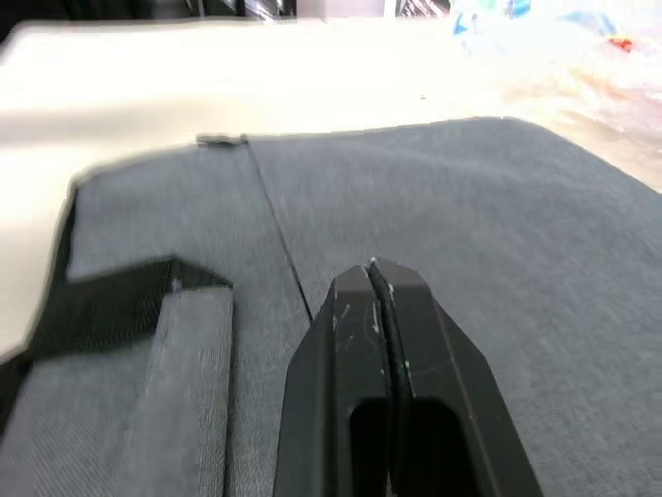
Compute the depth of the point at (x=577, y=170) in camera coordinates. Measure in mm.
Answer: 203 mm or so.
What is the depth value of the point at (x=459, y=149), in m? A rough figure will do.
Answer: Around 0.22 m.
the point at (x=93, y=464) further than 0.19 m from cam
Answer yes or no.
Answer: no
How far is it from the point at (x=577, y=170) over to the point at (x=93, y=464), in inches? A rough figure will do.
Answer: About 9 in apart.
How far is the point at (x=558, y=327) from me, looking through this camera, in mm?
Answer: 121 mm.
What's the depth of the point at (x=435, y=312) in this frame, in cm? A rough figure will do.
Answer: That's 7 cm.
